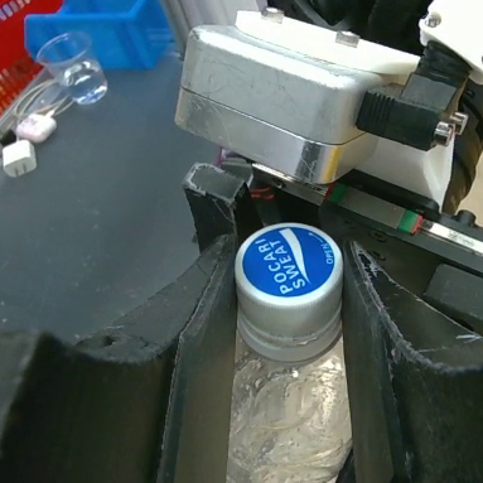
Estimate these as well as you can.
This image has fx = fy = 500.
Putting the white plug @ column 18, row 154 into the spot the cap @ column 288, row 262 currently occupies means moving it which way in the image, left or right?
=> right
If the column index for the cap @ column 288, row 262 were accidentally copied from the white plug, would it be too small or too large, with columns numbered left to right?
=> too small
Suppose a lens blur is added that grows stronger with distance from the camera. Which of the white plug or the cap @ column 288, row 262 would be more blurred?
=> the white plug
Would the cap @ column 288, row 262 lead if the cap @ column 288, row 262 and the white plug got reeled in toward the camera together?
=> yes
